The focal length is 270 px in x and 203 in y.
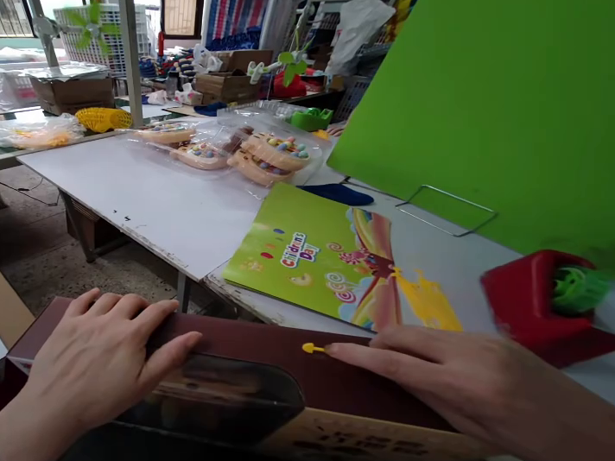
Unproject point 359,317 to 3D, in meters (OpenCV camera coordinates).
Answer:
(0.067, 0.170, 0.491)

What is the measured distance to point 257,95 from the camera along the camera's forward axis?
148.6 cm

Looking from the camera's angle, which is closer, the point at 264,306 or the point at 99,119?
the point at 264,306

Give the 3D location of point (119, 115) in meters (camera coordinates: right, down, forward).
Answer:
(-0.679, -0.607, 0.846)

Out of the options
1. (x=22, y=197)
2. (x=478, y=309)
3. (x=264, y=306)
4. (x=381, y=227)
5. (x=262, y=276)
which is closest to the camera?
(x=264, y=306)

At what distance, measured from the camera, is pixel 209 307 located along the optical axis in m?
1.057

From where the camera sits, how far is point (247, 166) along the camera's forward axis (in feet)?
2.355

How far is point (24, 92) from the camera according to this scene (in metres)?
1.113

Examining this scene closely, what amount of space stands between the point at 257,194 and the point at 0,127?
0.972 m

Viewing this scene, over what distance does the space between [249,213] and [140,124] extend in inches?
30.17

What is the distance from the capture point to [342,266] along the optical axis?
580mm

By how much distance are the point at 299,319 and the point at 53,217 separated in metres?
1.597

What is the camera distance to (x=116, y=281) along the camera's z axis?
3.378ft

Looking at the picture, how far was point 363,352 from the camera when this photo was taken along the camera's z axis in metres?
0.233

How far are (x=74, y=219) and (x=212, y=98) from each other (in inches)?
43.61

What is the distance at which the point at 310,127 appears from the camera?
4.112ft

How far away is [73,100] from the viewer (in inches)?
32.58

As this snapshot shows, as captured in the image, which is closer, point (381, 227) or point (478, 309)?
point (478, 309)

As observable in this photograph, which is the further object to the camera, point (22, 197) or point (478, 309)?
point (22, 197)

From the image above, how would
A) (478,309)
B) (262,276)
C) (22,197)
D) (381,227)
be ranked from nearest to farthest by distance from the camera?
1. (262,276)
2. (478,309)
3. (381,227)
4. (22,197)

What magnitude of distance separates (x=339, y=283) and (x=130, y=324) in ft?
1.296

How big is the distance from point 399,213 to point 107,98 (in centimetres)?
134.2

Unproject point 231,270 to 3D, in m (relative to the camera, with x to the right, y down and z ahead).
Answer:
(-0.122, 0.095, 0.472)
